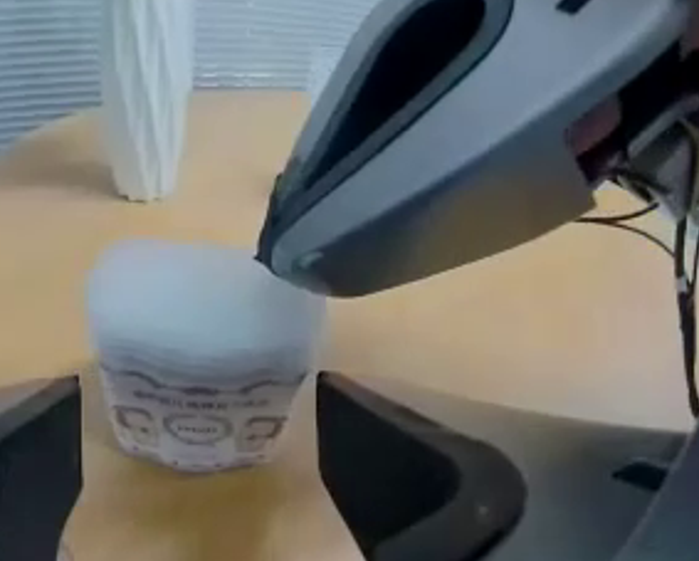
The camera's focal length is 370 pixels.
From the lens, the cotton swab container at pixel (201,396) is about 4.1 inches away.
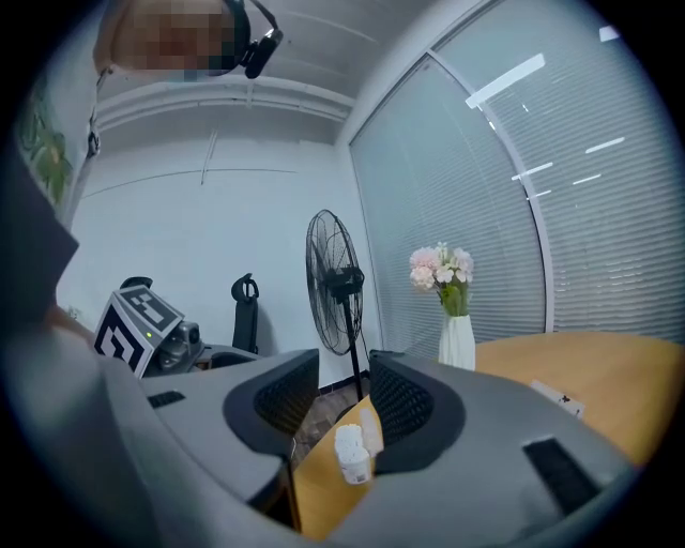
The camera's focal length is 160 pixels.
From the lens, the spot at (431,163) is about 29.3 inches away.
